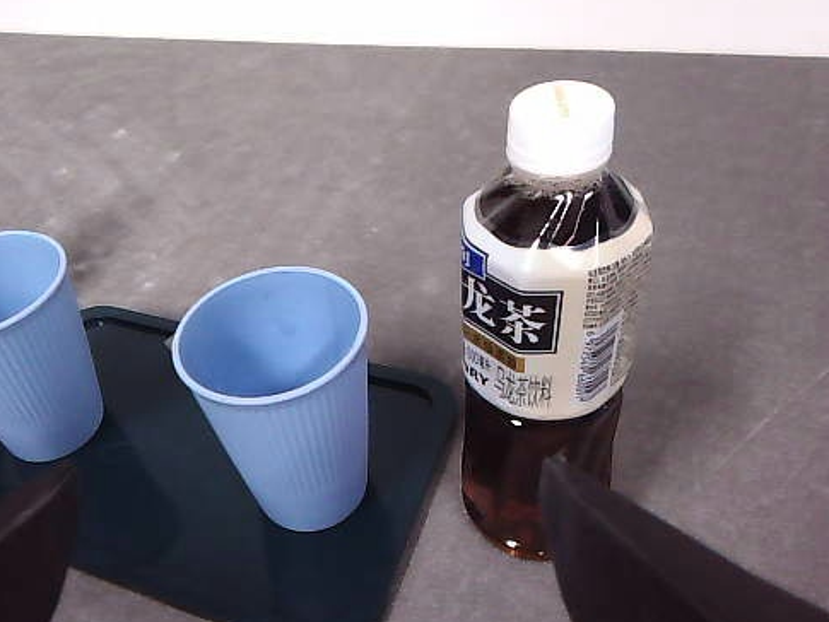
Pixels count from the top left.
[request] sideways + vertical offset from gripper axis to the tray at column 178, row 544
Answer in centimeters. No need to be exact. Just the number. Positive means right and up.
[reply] -6, -17
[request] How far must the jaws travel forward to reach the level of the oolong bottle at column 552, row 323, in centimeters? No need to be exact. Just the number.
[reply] 12
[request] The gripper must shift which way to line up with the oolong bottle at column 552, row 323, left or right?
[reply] right
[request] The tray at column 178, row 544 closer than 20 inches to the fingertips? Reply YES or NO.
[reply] YES
